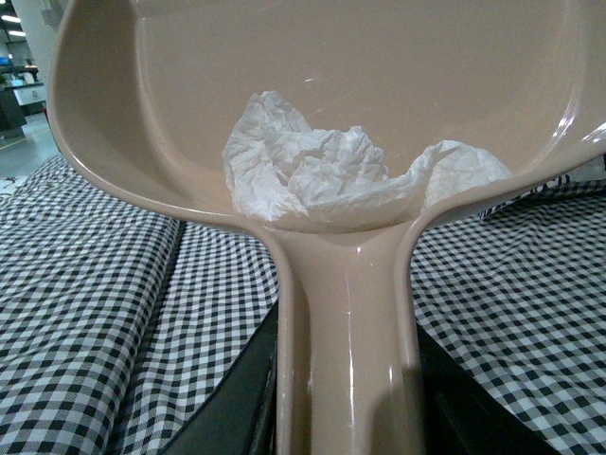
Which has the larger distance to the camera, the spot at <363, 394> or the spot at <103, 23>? spot at <103, 23>
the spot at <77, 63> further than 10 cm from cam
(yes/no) Yes.
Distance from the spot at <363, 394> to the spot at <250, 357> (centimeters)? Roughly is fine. 2
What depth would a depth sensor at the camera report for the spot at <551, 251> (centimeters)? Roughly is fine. 64
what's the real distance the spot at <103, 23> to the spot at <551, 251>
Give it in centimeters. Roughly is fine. 71
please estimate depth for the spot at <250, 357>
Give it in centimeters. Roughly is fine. 7
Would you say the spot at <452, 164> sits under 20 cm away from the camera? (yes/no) Yes.
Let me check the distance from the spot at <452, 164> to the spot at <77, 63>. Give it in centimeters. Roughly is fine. 16
